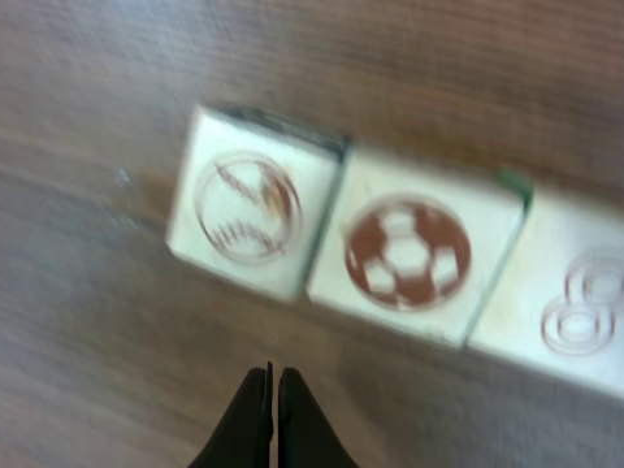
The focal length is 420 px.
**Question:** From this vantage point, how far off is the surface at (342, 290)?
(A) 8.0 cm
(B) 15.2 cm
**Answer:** (A)

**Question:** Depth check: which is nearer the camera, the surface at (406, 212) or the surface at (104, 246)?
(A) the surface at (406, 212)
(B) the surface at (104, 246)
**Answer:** (A)

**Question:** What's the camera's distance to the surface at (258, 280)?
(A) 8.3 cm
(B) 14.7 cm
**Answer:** (A)

